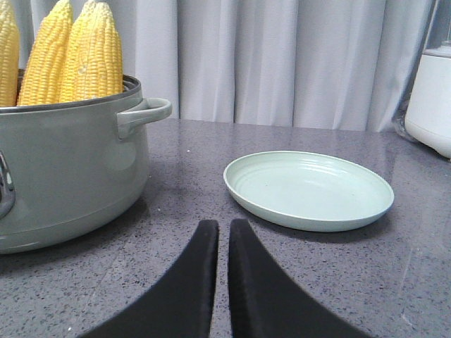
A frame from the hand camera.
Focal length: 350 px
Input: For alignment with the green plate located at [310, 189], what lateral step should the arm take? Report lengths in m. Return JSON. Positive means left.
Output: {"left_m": -0.112}
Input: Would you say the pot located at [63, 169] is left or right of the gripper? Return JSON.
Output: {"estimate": "left"}
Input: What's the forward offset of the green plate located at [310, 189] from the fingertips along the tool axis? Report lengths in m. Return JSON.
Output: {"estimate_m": 0.300}
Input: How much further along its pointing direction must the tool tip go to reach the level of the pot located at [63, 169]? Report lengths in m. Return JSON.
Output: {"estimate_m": 0.162}
